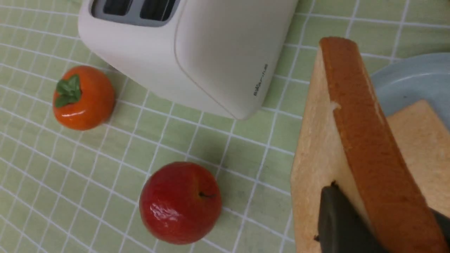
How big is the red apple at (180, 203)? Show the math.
True size ≈ 8.1 cm
Edge pixels: (162, 240), (199, 165)
Apparent size = √((199 - 162)² + (240 - 165)²) = 84 px
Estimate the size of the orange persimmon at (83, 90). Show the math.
True size ≈ 8.9 cm
Edge pixels: (83, 65), (83, 130)
Apparent size = 130 - 65 = 65 px
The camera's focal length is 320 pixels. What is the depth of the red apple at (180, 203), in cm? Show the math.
Depth = focal length · true size / apparent size = 320 · 8.1 / 84 = 30.9 cm
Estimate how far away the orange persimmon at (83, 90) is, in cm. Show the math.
Depth = focal length · true size / apparent size = 320 · 8.9 / 65 = 43.8 cm
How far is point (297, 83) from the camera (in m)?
0.359
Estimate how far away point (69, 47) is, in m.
0.566
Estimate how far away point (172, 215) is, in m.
0.300
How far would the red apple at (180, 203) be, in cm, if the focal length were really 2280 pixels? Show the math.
Depth = focal length · true size / apparent size = 2280 · 8.1 / 84 = 219.9 cm
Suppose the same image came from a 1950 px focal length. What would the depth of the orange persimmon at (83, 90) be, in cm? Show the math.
Depth = focal length · true size / apparent size = 1950 · 8.9 / 65 = 267.0 cm
